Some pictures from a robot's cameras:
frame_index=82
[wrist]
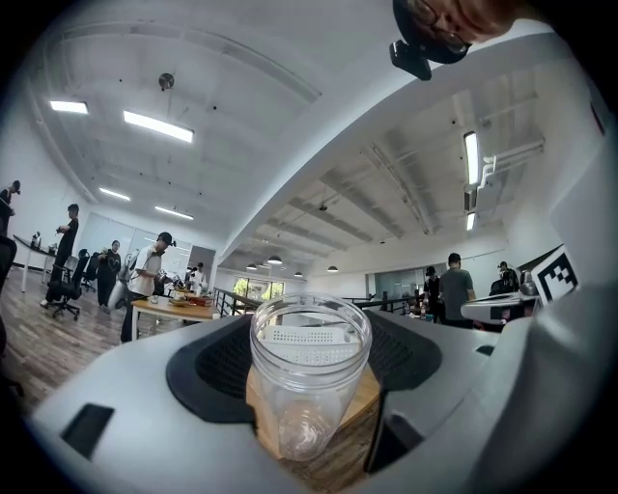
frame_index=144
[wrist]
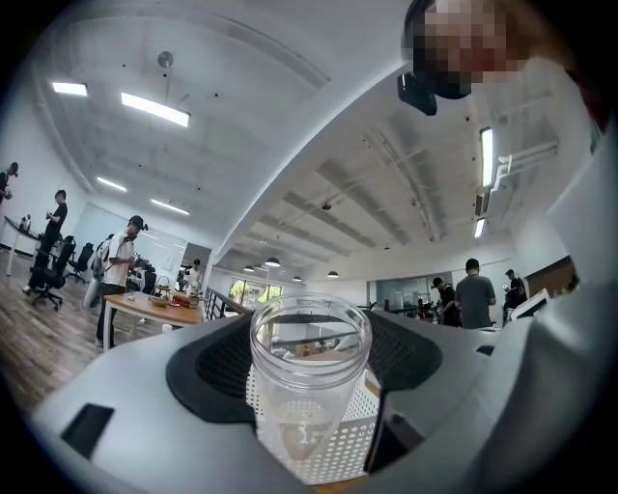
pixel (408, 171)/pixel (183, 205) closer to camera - Pixel (408, 171).
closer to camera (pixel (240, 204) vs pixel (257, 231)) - Pixel (240, 204).
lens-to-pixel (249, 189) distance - 3.70 metres.
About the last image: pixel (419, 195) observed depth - 2.79 metres.
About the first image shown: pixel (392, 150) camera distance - 2.19 metres.
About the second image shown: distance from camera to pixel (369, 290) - 6.54 metres.
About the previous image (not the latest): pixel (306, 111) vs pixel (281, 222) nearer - Pixel (306, 111).
